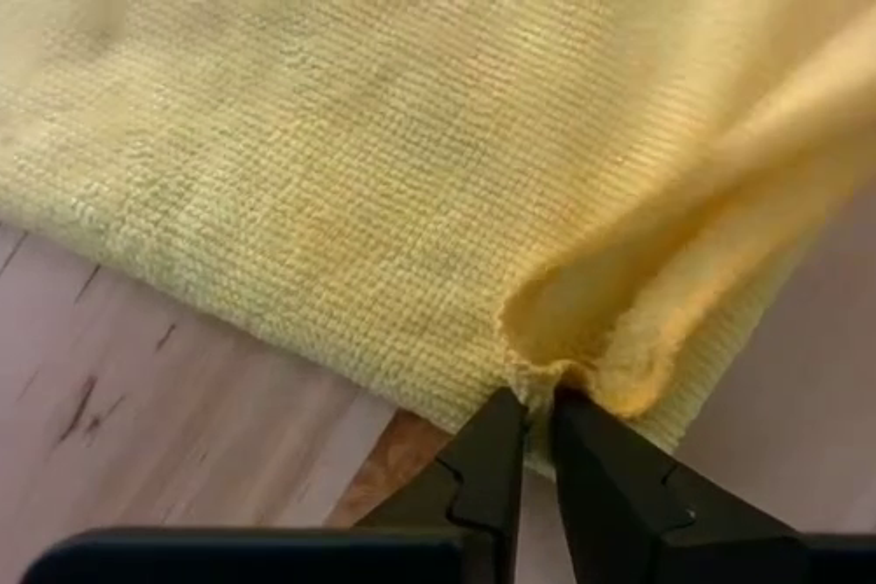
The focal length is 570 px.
- Sighting down the gripper, is the yellow towel at (369, 175) within 2cm of that line? Reply YES or NO.
= NO
- please estimate depth for the yellow towel at (369, 175)
(Unit: cm) Digits only.
= 10.3
